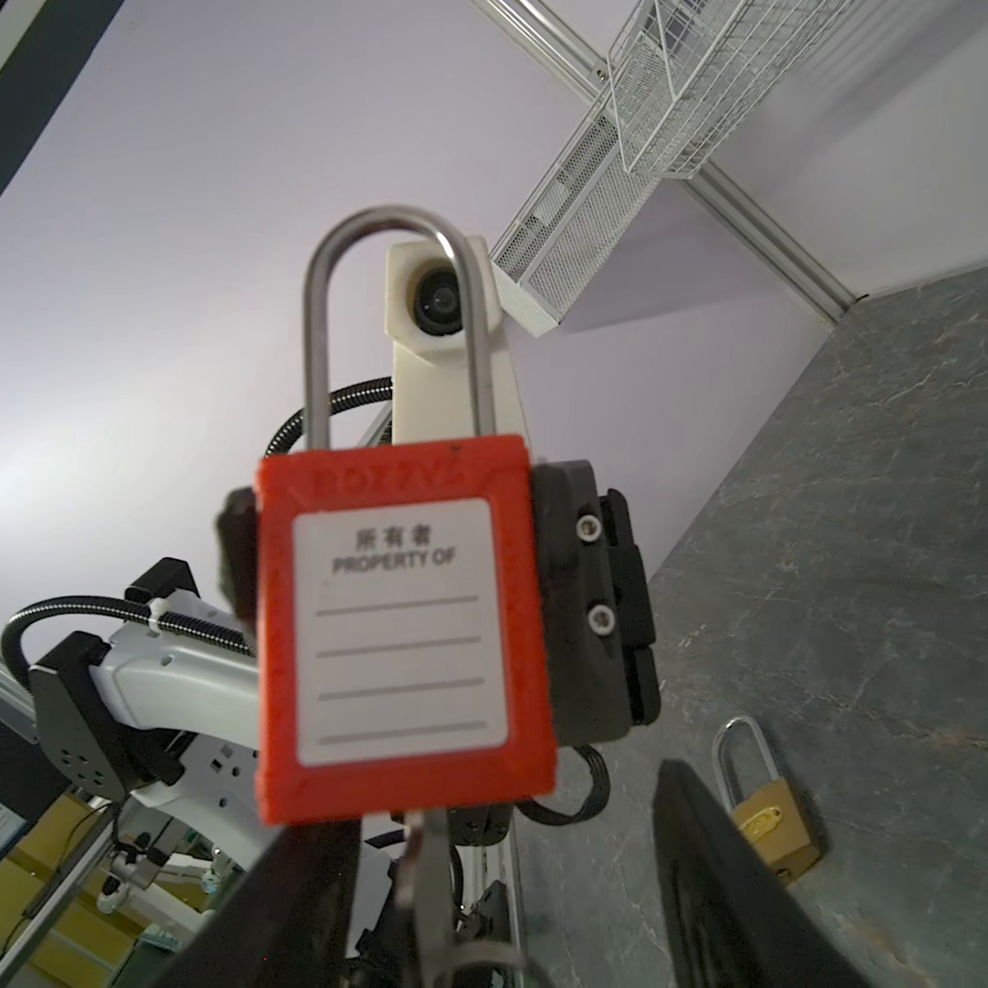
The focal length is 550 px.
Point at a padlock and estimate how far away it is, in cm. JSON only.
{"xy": [770, 817], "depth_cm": 33.5}
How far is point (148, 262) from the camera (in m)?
0.71
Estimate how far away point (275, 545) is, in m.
0.07
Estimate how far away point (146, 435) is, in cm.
72.1
